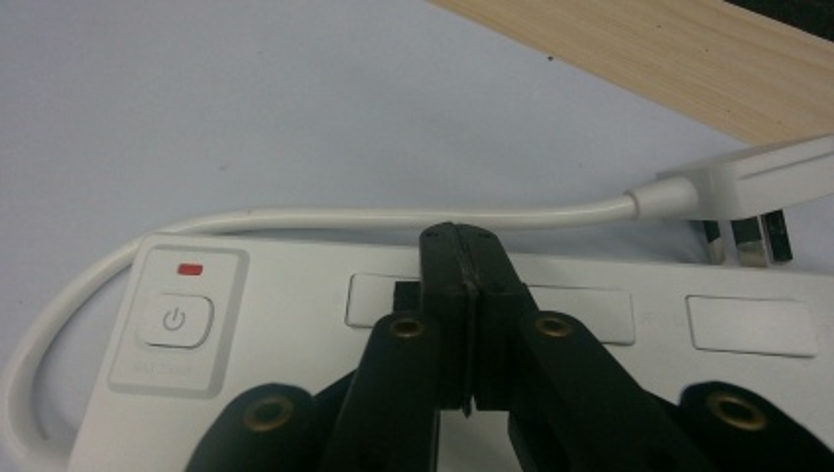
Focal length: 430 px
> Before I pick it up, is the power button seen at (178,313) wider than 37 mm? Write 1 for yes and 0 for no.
0
